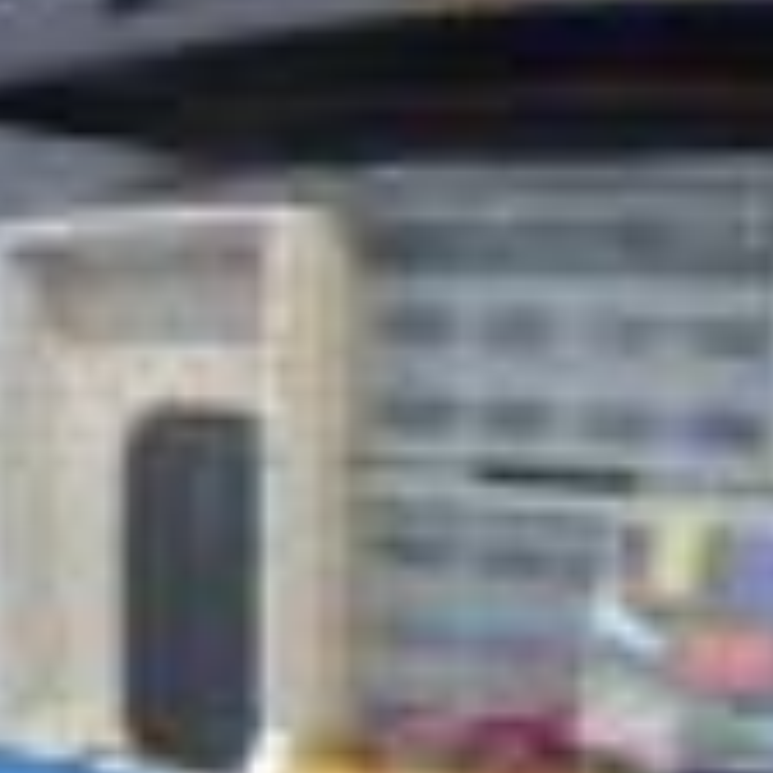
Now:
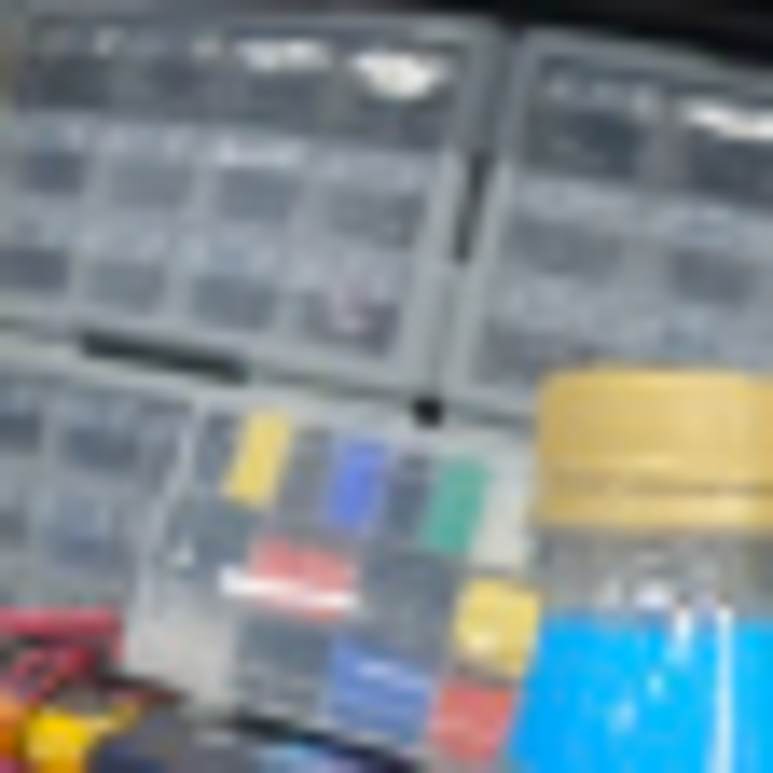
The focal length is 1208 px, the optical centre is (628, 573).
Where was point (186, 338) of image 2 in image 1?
[576, 459]
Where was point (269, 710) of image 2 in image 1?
[714, 764]
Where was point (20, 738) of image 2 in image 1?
out of view
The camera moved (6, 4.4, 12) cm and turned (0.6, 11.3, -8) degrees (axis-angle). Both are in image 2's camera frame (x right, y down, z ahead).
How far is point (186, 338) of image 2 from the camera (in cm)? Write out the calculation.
In image 1: (576, 459)
Lens distortion: too large to triangulate
Estimated depth ≈ 55.2 cm
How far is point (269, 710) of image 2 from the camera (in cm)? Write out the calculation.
In image 1: (714, 764)
Lens distortion: too large to triangulate
Estimated depth ≈ 49.7 cm
